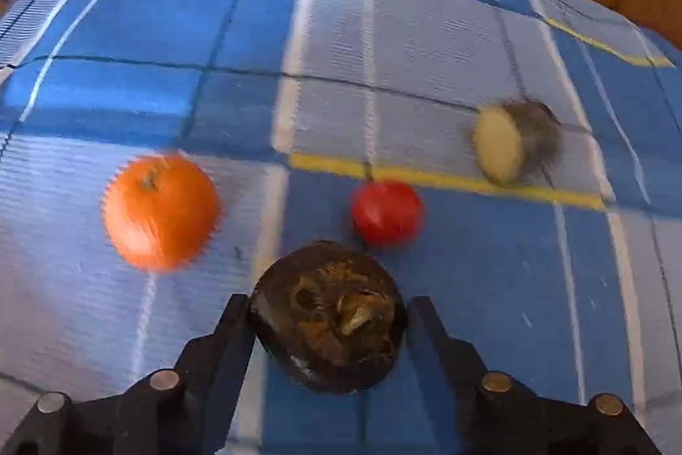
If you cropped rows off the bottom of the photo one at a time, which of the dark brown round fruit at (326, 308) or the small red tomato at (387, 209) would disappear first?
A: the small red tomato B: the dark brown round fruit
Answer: B: the dark brown round fruit
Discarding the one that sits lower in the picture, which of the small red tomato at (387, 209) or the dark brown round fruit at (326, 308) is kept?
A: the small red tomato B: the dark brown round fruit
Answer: A: the small red tomato
